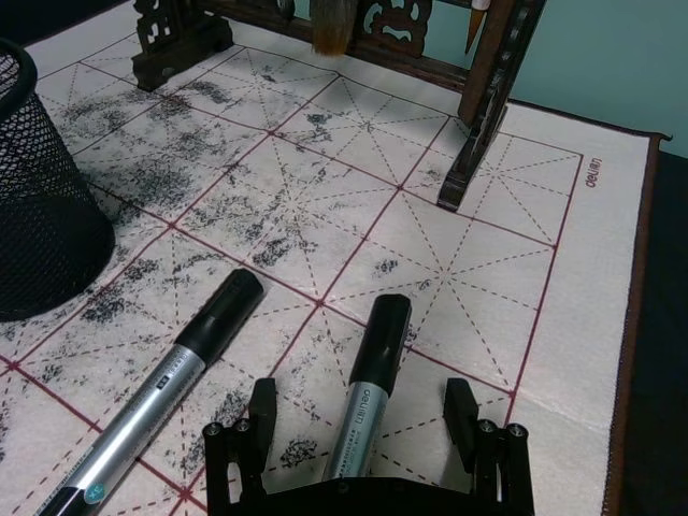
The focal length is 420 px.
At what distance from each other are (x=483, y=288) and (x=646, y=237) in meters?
0.111

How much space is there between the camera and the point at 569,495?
6.33 inches

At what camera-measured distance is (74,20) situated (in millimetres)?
393

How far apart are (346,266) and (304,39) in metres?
0.162

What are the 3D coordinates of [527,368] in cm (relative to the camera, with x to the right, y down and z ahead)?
(8.6, 5.1, 19.4)

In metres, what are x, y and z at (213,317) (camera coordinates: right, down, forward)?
(-0.057, 0.026, 0.188)

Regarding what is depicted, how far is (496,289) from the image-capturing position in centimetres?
22.2

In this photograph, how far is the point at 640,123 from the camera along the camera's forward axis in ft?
1.037

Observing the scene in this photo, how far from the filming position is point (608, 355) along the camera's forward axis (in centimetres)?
19.8

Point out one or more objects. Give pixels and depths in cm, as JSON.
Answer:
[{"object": "pen holder", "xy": [38, 205], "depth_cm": 17.7}]

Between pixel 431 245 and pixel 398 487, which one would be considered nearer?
pixel 398 487

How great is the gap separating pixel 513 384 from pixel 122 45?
406 mm

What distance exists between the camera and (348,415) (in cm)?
16.7

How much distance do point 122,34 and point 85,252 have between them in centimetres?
27.4

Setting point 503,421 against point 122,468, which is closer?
point 122,468

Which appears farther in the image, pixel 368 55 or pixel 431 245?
pixel 368 55

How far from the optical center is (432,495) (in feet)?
0.332

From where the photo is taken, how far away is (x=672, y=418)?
0.593 feet
